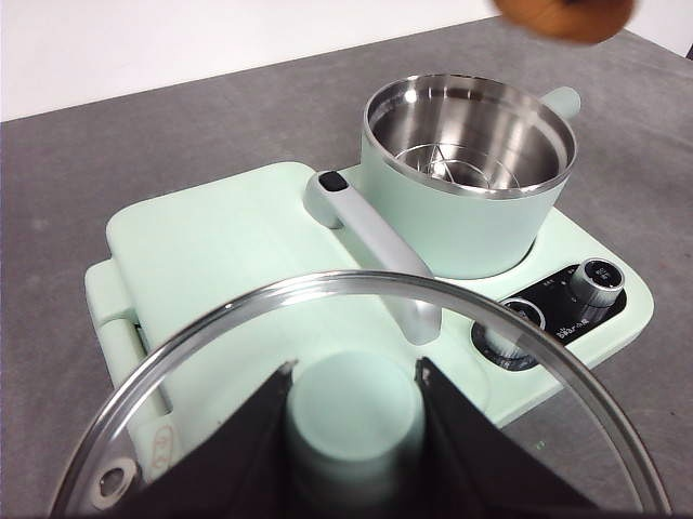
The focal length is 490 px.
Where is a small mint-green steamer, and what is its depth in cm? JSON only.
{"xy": [468, 157], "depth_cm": 43.4}
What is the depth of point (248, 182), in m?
0.395
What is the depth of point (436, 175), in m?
0.431
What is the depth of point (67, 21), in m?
0.538
